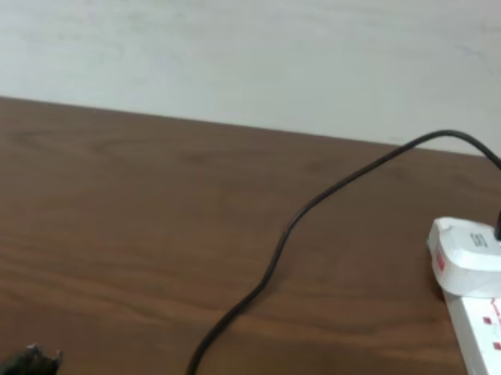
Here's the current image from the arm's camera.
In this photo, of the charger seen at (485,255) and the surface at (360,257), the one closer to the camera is the charger seen at (485,255).
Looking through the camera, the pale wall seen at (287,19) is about 560 mm away.
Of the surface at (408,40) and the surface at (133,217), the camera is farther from the surface at (408,40).
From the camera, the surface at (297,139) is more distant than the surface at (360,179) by 81 mm.
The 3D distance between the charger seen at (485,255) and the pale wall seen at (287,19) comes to 358 mm.
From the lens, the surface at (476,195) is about 493 mm away.
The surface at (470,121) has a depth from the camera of 585 mm.
